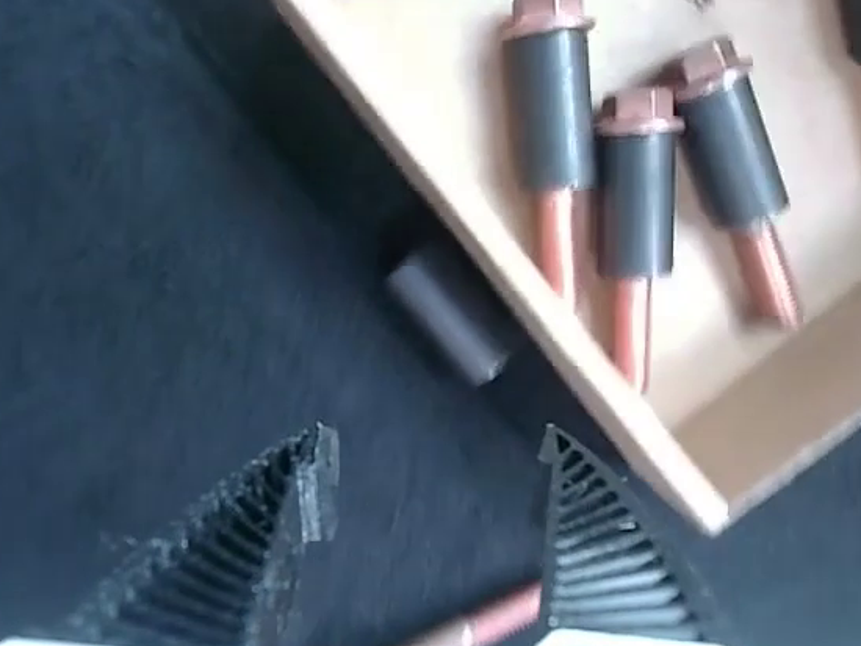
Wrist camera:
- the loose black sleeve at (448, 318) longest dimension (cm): 3.9
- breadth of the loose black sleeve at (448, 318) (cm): 1.9
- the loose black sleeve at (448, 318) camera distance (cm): 17.8
